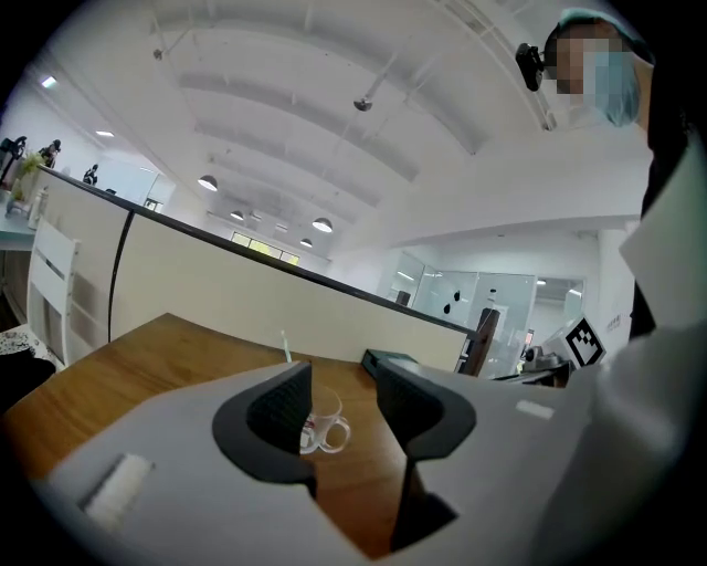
Q: Find the cup. Give the pixel, then the depth in feet.
A: 323,423, 0.7 ft
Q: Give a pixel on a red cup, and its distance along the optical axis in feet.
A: I can't see the red cup here.
Q: Can you tell me which is farther away, point 383,433 or point 198,300?
A: point 198,300
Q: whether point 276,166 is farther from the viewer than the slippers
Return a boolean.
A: I can't find the slippers in this picture.
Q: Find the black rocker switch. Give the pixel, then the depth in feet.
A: I don't see a black rocker switch.
